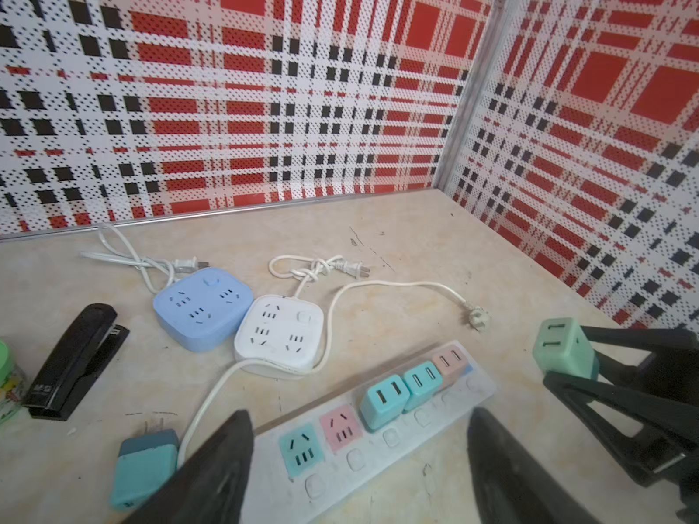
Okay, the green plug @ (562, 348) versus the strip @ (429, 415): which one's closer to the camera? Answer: green plug
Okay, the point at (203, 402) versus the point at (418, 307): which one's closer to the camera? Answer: point at (203, 402)
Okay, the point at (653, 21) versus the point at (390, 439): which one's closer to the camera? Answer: point at (390, 439)
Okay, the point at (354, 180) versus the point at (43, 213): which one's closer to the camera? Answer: point at (43, 213)
